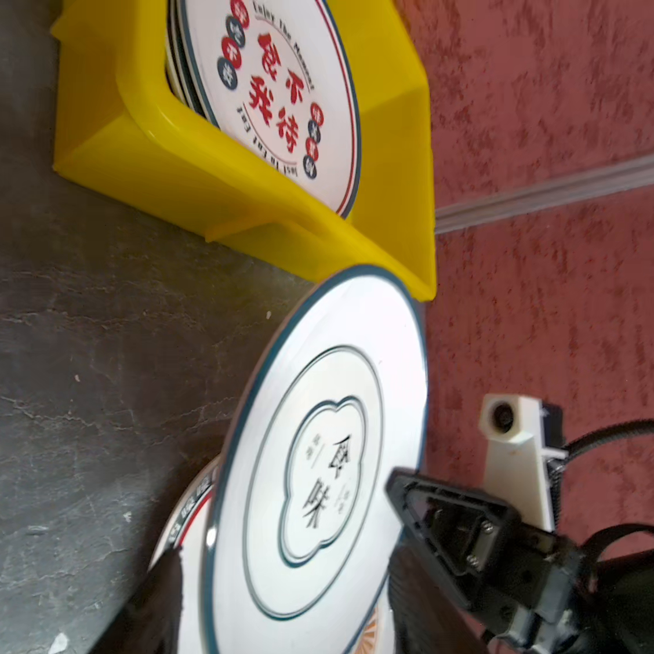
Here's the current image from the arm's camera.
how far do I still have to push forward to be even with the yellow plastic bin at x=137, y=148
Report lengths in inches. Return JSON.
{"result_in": 5.0}
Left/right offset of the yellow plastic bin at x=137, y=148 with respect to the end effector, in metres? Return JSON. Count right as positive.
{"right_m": -0.065}
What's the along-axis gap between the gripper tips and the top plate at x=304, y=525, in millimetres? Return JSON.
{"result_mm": 55}
